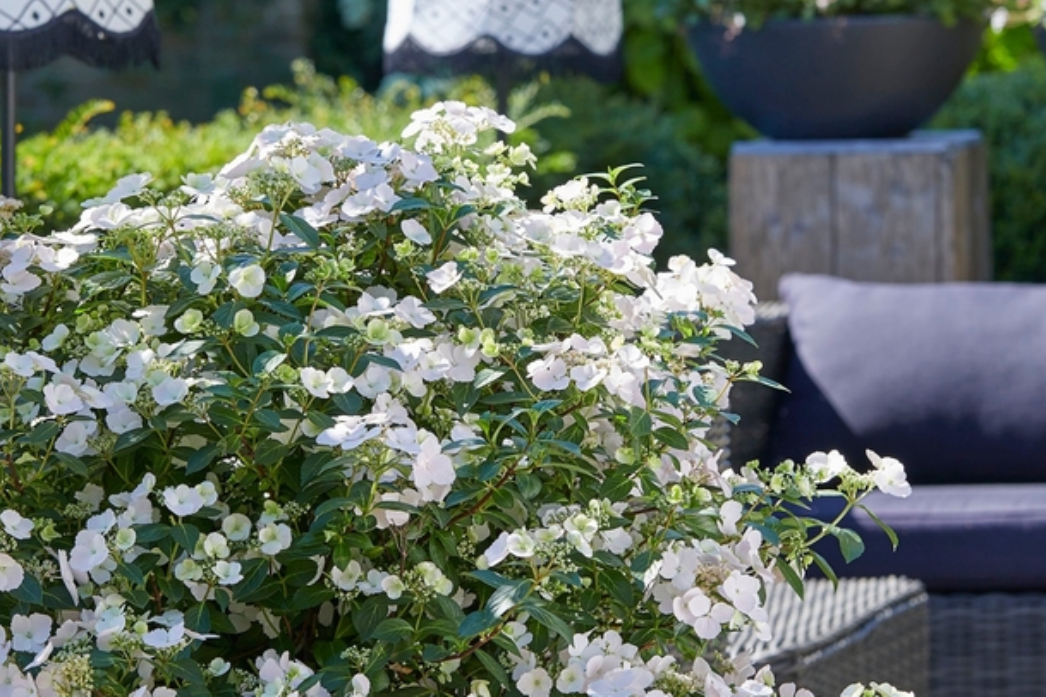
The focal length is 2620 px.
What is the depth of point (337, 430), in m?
2.87
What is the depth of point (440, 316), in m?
3.05
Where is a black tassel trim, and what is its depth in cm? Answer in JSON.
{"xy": [9, 43], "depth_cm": 368.2}
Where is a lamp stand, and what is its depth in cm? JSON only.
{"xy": [9, 136], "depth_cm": 379.4}
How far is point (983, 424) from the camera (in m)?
4.49
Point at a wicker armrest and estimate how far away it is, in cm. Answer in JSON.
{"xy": [754, 393], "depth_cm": 451.9}
